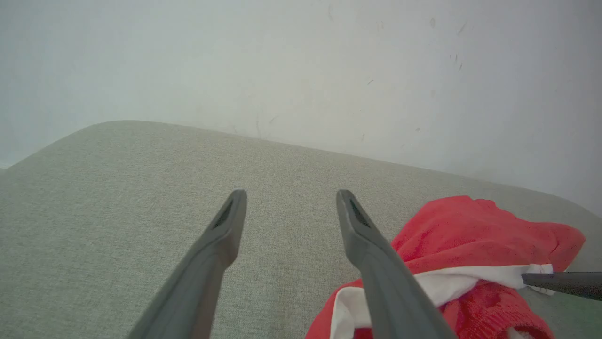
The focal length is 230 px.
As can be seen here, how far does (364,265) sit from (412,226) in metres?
0.209

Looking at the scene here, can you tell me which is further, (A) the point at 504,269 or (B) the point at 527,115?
(B) the point at 527,115

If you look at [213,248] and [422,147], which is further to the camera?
[422,147]

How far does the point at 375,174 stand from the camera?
0.391m

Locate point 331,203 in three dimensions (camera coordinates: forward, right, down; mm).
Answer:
(292, 37, 29)

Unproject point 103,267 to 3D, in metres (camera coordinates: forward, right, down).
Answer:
(0.181, -0.162, 0.071)

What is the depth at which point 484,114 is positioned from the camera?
54.8cm

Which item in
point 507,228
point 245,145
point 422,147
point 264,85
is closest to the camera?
point 507,228

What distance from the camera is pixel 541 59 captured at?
1.553 feet

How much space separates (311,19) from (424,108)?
0.326 meters

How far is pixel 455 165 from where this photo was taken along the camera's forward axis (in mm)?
631

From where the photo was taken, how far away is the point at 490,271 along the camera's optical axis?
204 millimetres

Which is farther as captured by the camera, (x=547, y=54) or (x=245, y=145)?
(x=547, y=54)

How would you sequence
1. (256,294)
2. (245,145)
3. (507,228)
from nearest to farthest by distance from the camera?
(256,294) → (507,228) → (245,145)

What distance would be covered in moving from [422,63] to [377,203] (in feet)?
1.223

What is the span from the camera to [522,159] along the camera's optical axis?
0.612m

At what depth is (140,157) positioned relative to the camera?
315 millimetres

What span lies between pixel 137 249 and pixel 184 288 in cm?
18.1

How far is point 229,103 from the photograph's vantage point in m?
0.555

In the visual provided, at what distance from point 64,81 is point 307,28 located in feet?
1.964

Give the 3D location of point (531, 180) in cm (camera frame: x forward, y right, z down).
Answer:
(64.7, 67.1, 0.1)

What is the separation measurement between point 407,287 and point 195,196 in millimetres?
251

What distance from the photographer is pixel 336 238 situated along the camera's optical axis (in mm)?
243
